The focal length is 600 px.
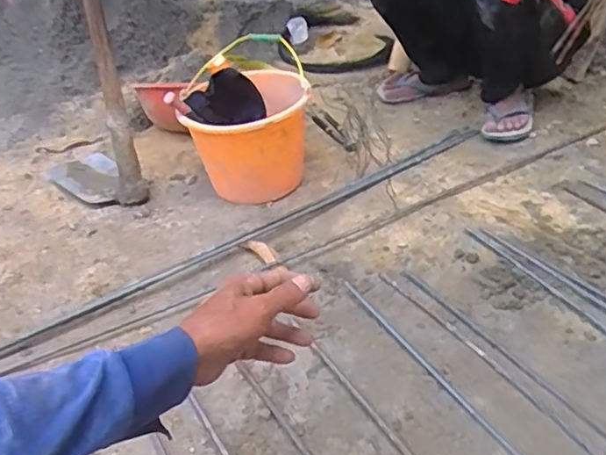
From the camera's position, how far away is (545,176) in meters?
1.286

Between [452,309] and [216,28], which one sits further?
[216,28]

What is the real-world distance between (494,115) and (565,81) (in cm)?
33.3

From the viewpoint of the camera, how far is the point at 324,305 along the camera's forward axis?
103.7 cm

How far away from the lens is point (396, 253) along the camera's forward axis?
113.7cm

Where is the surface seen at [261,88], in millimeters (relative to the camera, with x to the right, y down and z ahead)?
(-91, -307, 1333)

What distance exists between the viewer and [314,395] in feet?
2.964

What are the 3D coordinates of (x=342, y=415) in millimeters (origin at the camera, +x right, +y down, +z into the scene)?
(57, 271, 873)

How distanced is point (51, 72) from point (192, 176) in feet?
2.236

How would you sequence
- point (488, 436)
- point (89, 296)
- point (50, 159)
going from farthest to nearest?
1. point (50, 159)
2. point (89, 296)
3. point (488, 436)

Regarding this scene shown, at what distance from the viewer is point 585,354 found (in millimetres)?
921

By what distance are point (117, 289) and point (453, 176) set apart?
74.2 cm

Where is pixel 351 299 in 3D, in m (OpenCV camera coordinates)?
(0.084, 0.125, 1.048)

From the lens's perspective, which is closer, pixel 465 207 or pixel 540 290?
pixel 540 290

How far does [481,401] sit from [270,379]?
30.9 cm

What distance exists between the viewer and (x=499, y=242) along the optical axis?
3.674 feet

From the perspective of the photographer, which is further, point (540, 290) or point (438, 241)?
point (438, 241)

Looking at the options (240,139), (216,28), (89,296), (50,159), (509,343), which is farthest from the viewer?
(216,28)

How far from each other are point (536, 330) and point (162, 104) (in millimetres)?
961

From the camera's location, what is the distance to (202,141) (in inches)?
45.81

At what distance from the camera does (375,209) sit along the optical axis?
4.088 ft

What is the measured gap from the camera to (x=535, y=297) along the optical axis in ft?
3.329

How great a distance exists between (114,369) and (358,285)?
2.201ft
